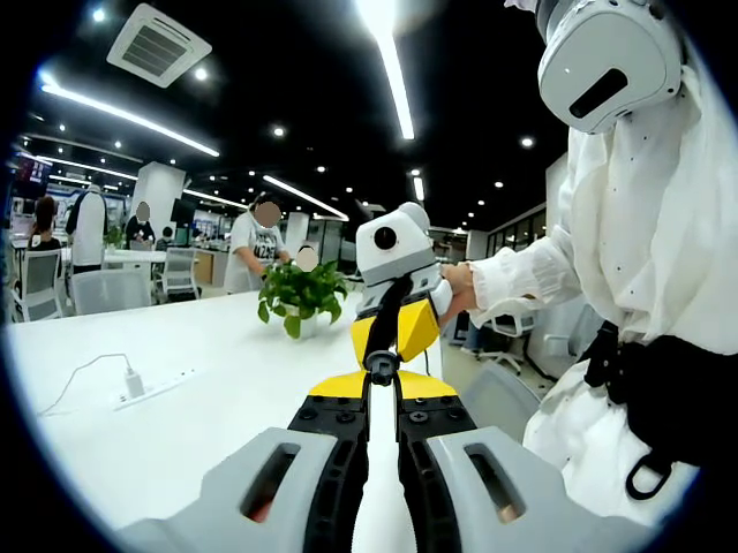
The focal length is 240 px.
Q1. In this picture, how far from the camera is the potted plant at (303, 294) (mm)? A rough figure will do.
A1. 803 millimeters

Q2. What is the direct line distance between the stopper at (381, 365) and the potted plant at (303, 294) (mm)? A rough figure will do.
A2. 724 millimeters

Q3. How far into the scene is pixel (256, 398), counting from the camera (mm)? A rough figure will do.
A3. 434 millimeters

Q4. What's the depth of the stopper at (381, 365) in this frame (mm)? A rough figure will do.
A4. 126 millimeters

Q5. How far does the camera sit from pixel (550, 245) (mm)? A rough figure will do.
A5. 322 millimeters

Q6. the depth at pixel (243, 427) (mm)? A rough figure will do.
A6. 327 millimeters

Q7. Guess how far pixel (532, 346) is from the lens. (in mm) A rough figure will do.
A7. 2378 millimeters

